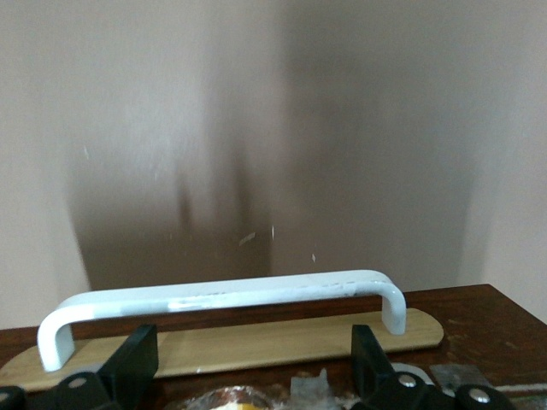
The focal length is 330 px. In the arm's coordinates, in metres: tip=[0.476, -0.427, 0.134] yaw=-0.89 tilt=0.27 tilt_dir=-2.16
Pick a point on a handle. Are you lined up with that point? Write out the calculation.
Handle: at (224, 295)
Where the gripper would land: (255, 333)
Offset right in the image ≈ -0.013 m
Offset up in the image ≈ 0.026 m
Image right, in the arm's axes = (cos(yaw), sin(yaw)) = (cos(-0.89), sin(-0.89)) = (0.629, -0.777)
Image up, in the arm's axes = (-sin(yaw), cos(yaw)) = (0.777, 0.629)
Move = offset right * image right + offset up * image up = -0.013 * (0.629, -0.777) + 0.026 * (0.777, 0.629) = (0.012, 0.026) m
New position = tip + move = (0.476, -0.427) + (0.012, 0.026) = (0.488, -0.401) m
Length of the move = sqrt(0.012^2 + 0.026^2) = 0.029 m
Lined up (within 0.02 m)? 0.029 >= 0.02, so no
